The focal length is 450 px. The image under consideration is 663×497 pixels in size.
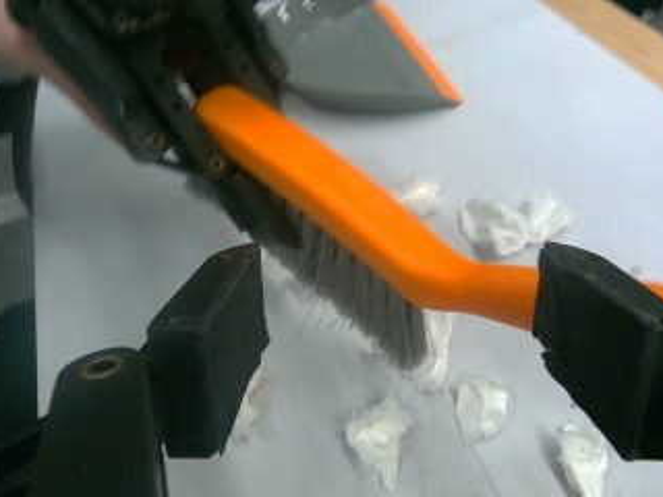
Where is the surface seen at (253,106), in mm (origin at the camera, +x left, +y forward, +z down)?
(29, 173, -54)

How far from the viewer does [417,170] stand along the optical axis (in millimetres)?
330

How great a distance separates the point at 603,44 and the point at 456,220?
0.288m

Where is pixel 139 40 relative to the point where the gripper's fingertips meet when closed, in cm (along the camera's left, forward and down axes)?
(8.4, 5.3, -8.3)

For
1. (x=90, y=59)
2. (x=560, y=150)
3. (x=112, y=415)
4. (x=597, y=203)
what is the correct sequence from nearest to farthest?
(x=112, y=415)
(x=90, y=59)
(x=597, y=203)
(x=560, y=150)

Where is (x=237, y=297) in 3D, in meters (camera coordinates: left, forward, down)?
(0.017, 0.084, 0.009)

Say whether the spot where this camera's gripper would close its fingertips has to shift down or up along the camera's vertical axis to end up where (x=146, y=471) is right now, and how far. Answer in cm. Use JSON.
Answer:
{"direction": "down", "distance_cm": 1.7}

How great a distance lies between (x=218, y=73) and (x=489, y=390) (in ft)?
0.632

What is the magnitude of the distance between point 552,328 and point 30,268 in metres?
0.349

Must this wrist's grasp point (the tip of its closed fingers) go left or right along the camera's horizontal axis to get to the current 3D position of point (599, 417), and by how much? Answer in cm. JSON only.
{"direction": "right", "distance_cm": 3.2}

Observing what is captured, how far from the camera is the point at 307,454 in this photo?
0.737 ft

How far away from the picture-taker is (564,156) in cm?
32.5

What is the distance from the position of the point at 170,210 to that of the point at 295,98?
14.4 cm

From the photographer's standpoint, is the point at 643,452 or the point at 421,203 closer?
the point at 643,452

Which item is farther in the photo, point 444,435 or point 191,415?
point 444,435

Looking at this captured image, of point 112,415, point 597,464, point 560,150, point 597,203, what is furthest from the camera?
point 560,150

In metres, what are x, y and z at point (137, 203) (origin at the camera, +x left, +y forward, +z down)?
(0.140, 0.335, -0.032)

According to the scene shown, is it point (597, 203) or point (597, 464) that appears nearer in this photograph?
point (597, 464)

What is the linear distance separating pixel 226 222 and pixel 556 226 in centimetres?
22.2

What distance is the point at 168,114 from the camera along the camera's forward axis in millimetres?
167

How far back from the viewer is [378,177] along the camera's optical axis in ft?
1.083

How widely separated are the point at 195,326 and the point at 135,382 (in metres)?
0.011

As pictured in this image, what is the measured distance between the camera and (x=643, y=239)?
10.93 inches

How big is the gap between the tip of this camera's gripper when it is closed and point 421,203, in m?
0.197

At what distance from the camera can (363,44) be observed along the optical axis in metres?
0.427

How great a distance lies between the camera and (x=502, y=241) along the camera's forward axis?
10.83 inches

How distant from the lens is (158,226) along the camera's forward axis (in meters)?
0.322
